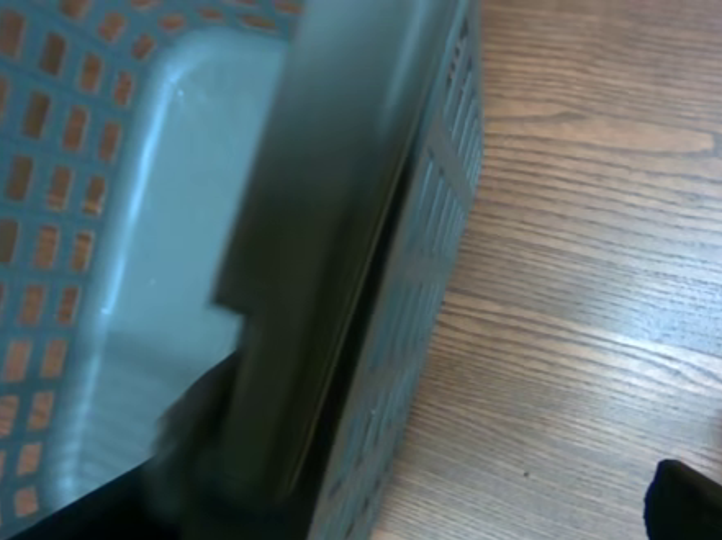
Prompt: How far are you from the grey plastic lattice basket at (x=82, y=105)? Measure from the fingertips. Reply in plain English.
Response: Distance from the claw tips to the grey plastic lattice basket is estimated at 12.9 inches.

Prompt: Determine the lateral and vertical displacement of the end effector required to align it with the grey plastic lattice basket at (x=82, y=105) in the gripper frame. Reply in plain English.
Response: The in-plane displacement from the gripper axis to the grey plastic lattice basket at (x=82, y=105) amounts to 7.9 inches to the left and 1.4 inches up.

